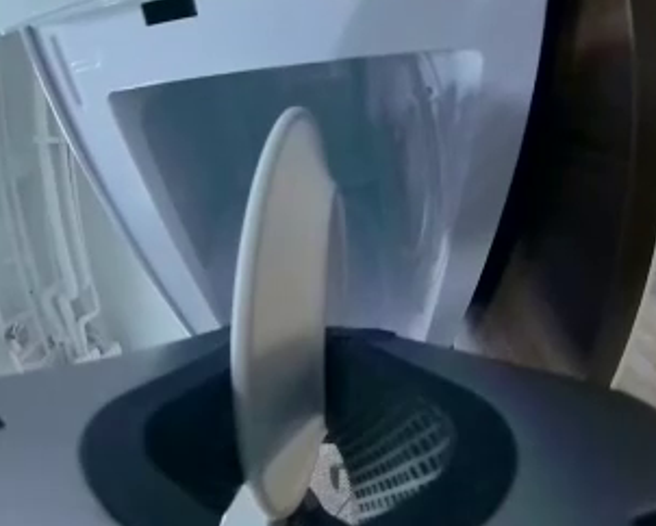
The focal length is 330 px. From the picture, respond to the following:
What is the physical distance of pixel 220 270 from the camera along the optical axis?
27.7 centimetres

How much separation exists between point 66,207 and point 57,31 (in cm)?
250.7

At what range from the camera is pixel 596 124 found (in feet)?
0.385

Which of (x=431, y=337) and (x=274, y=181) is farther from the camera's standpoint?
(x=431, y=337)

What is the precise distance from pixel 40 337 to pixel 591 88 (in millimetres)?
3110

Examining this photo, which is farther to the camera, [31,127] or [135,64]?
[31,127]

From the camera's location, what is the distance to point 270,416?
0.097 meters

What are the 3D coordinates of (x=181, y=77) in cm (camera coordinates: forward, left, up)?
(11.7, 6.4, 7.7)

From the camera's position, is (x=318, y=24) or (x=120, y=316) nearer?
(x=318, y=24)

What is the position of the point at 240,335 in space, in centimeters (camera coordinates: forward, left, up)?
(8.8, 2.3, -2.0)

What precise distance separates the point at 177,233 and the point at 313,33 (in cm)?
14.8

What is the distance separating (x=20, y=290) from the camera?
1.961 meters

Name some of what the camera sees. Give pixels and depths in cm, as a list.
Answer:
- plate [276,287]: 9.3 cm

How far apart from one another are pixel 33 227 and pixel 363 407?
2818mm

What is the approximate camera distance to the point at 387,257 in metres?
0.416

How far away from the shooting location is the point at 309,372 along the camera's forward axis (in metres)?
0.109

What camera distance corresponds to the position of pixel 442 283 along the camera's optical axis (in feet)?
0.797

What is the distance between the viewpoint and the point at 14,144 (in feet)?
5.435
